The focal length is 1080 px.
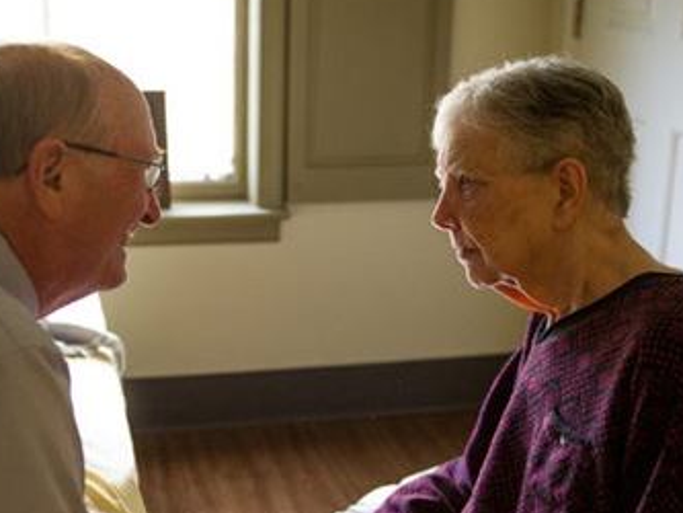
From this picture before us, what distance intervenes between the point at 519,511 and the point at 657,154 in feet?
6.16

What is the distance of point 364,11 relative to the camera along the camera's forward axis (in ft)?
10.5

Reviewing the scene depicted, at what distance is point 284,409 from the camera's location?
3405 millimetres

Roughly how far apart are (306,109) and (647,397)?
7.28ft

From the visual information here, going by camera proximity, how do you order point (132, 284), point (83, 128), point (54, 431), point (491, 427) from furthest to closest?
point (132, 284), point (491, 427), point (83, 128), point (54, 431)

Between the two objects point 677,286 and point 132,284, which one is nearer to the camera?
point 677,286

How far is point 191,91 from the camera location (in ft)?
10.7

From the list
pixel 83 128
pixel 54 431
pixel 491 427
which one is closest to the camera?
pixel 54 431

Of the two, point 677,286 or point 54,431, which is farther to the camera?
point 677,286

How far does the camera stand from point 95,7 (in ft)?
10.2

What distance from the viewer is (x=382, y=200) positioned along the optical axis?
3.36m

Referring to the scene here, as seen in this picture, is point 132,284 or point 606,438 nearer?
point 606,438

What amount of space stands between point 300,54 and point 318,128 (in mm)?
226

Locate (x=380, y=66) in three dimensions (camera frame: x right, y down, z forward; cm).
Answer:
(11, -56, 326)

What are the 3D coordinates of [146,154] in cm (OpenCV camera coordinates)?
(-22, -11, 121)

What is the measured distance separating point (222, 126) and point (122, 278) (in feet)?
6.86

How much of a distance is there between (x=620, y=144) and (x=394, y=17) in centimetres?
203

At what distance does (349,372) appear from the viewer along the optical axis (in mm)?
3446

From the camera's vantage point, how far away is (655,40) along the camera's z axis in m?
2.92

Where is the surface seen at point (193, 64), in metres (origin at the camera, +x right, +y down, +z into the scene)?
(-0.45, -0.58, 3.25)

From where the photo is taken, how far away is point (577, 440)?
3.98 ft

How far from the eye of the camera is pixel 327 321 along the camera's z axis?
340cm

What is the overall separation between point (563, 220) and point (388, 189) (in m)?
2.06
